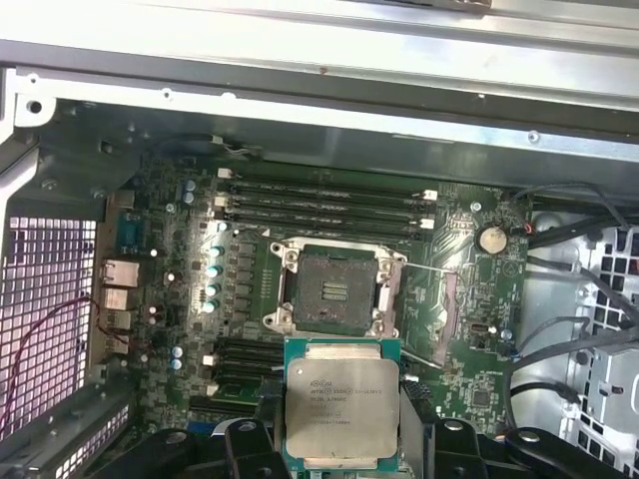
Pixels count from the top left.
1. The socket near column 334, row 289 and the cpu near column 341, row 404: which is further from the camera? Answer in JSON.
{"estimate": "socket"}
